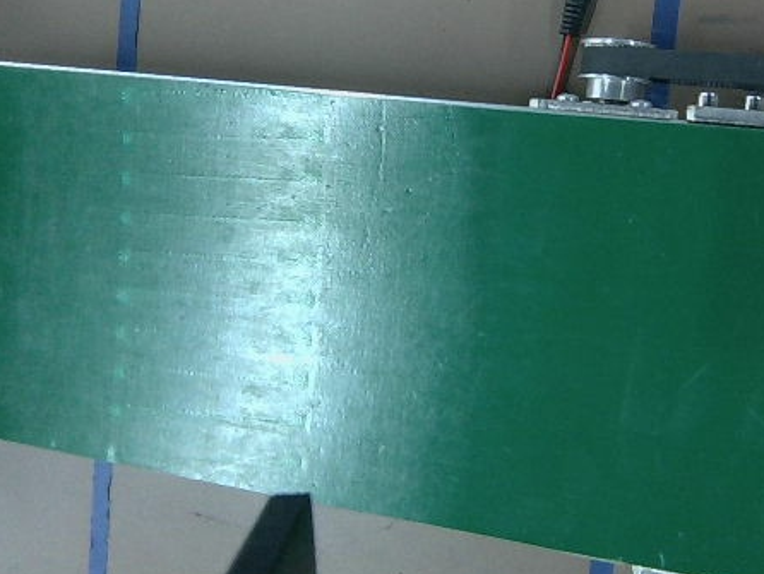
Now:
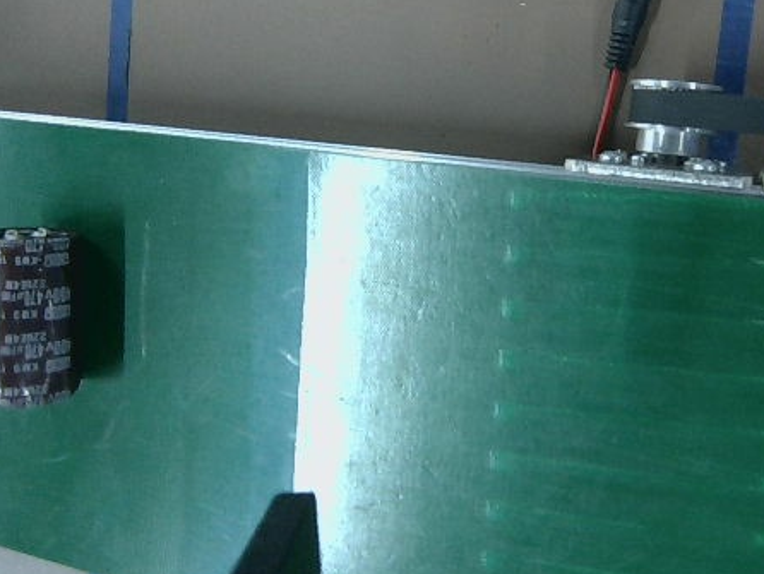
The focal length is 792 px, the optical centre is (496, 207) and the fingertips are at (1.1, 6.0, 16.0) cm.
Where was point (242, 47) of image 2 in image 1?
[243, 11]
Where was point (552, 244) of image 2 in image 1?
[517, 165]
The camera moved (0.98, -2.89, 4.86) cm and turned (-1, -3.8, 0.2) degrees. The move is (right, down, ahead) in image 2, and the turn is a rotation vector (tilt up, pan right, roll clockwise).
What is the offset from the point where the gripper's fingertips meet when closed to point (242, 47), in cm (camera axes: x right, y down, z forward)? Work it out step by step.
Match in image 1: (243, 11)
Lens distortion: small
Corrected for the turn = (243, 11) rotated by (1, 3.8, -0.2) degrees = (298, 1)
Disparity in x = 298 - 242 = 56 px
Pixels from centre = 298 - 496 = -198 px
Depth = (focal length * move right - pixels from centre * move ahead) / disparity = (792 * 0.98 - (-198) * 4.86) / 56 = (776.16 - (-962.28)) / 56 = 1738.44 / 56 = 31.0 cm
Right of the camera = (x - centre x) * depth / focal length = (242 - 496) * 31.0 / 792 = -9.9 cm
Down from the camera = (y - centre y) * depth / focal length = (47 - 207) * 31.0 / 792 = -6.3 cm
Offset = (right, down, depth) - fingertips = (-9.9, -6.3, 31.0) - (1.1, 6.0, 16.0) = (-11.0, -12.3, 15.0) cm
Between the fingers? no
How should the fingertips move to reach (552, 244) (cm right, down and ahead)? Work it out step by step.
Match in image 1: (517, 165)
Lens distortion: small
Corrected for the turn = (517, 165) rotated by (1, 3.8, -0.2) degrees = (570, 151)
Disparity in y = 151 - 244 = -93 px
Pixels from centre = 151 - 207 = -56 px
Depth = (focal length * move down - pixels from centre * move ahead) / disparity = (792 * (-2.89) - (-56) * 4.86) / (-93) = (-2288.88 - (-272.16)) / (-93) = -2016.72 / (-93) = 21.7 cm
Right of the camera = (x - centre x) * depth / focal length = (552 - 496) * 21.7 / 792 = 1.5 cm
Down from the camera = (y - centre y) * depth / focal length = (244 - 207) * 21.7 / 792 = 1.0 cm
Offset = (right, down, depth) - fingertips = (1.5, 1.0, 21.7) - (1.1, 6.0, 16.0) = (0.4, -5.0, 5.7) cm
Between the fingers? no
